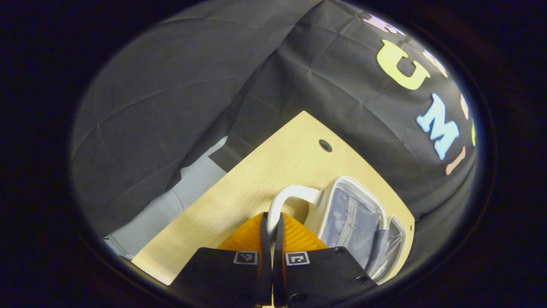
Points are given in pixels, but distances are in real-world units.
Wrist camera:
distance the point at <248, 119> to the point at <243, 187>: 106.8 centimetres
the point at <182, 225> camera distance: 16.0 centimetres
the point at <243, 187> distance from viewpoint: 26.1 centimetres
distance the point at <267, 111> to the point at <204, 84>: 61.8 centimetres
